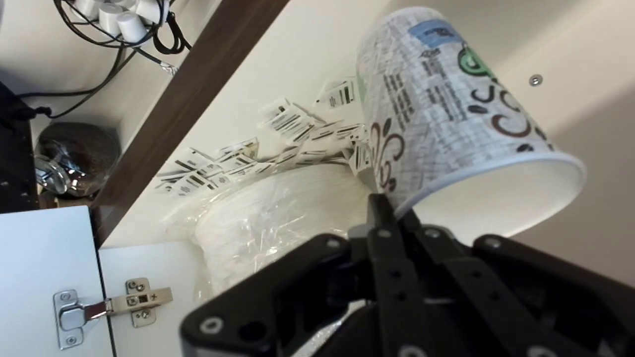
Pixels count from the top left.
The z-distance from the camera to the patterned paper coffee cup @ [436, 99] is 15.3 centimeters.
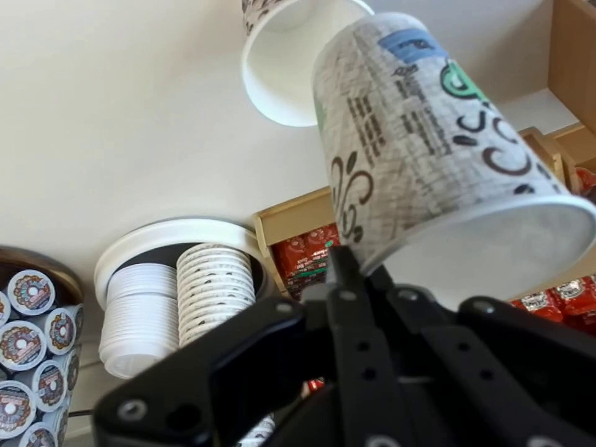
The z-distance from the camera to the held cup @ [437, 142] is 14.9 centimeters.
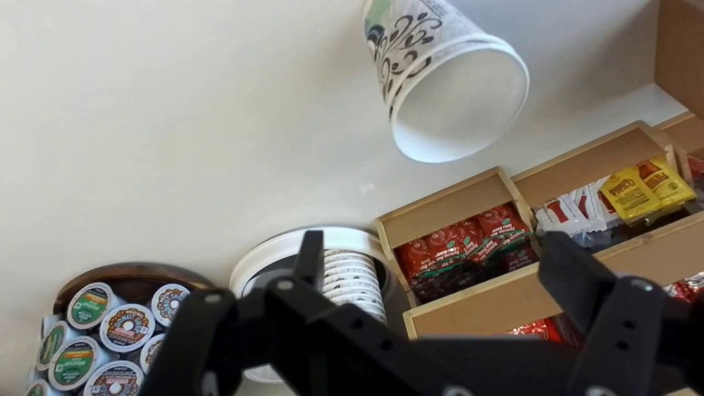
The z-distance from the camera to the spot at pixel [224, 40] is 31.2 centimeters.
